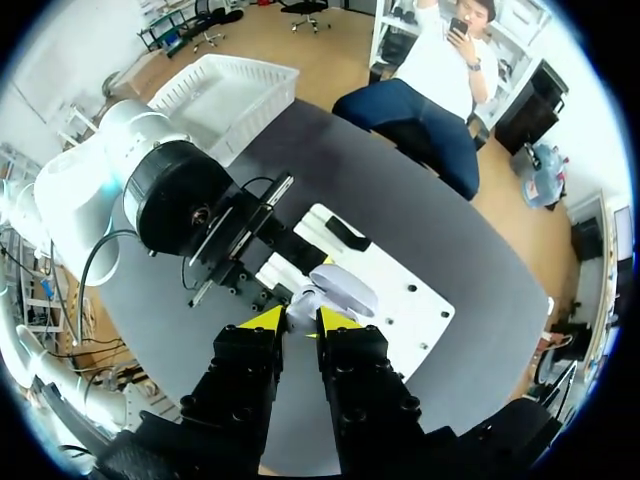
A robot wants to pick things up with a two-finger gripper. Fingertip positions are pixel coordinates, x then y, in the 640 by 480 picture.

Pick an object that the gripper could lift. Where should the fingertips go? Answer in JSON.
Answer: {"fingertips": [[337, 248], [354, 226]]}

